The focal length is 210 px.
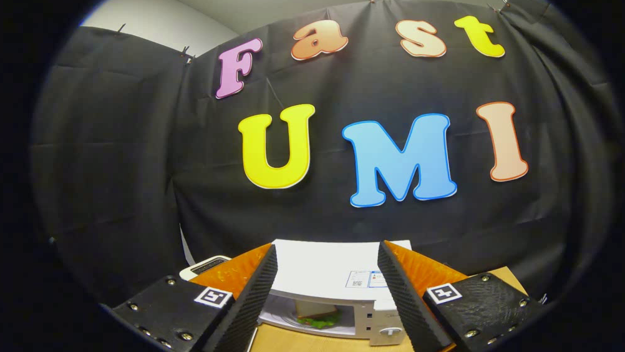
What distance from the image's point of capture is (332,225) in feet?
2.16

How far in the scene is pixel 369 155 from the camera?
0.60 metres

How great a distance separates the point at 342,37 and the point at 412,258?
0.79 m

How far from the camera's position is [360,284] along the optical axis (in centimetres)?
33.1

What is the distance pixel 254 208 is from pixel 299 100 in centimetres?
48.2

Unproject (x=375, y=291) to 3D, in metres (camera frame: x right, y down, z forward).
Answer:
(0.112, 0.245, 0.299)

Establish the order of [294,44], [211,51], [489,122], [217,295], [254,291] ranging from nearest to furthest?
[217,295] → [254,291] → [489,122] → [294,44] → [211,51]

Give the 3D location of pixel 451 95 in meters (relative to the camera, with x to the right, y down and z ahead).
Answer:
(0.457, -0.295, 0.488)

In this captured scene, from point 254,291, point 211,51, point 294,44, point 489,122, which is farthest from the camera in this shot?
point 211,51

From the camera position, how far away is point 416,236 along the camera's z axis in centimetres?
56.2

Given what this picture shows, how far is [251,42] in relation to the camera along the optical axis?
0.70m

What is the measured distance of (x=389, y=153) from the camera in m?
0.58

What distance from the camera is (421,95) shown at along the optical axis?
0.52m

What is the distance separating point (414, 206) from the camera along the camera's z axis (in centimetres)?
56.7

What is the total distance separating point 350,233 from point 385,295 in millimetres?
364

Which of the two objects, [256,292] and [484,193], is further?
[484,193]

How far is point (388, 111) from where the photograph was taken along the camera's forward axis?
1.861ft

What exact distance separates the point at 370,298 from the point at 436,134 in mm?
546

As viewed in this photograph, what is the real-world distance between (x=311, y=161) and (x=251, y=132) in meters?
0.27

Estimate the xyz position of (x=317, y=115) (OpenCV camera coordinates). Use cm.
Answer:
(1.6, -23.0, 63.7)

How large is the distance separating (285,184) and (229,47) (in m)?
0.83

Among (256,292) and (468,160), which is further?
(468,160)
